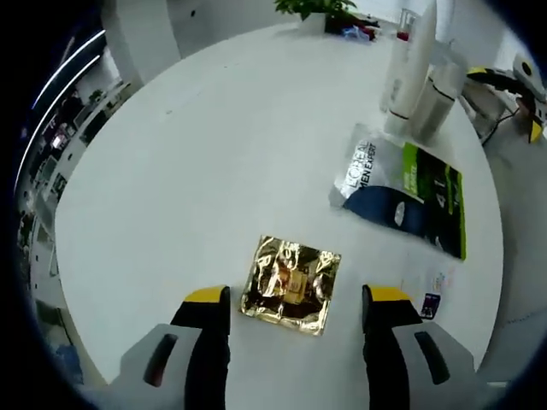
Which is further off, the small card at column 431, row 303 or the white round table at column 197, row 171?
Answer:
The white round table
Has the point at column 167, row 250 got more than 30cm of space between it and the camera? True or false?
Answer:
False
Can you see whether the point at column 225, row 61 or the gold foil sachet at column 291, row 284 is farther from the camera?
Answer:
The point at column 225, row 61
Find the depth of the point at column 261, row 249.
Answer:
13.7cm
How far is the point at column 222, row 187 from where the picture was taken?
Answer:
16.4cm
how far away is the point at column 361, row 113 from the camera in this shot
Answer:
20.6cm
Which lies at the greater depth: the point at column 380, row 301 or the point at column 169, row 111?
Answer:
The point at column 169, row 111
